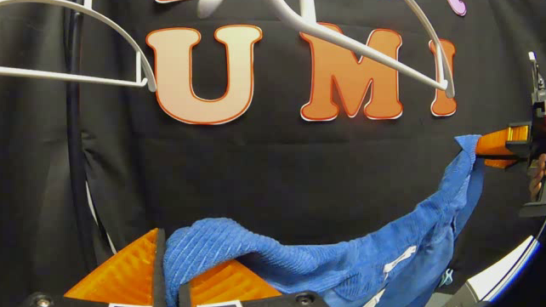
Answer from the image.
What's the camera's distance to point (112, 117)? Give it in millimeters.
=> 749 mm.
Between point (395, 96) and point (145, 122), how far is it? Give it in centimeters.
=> 83.6 cm.
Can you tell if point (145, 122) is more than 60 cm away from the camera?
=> Yes.
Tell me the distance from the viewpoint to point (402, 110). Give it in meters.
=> 0.869 m.
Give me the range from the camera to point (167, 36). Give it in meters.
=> 0.693 m.
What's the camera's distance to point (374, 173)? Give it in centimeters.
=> 90.5 cm.
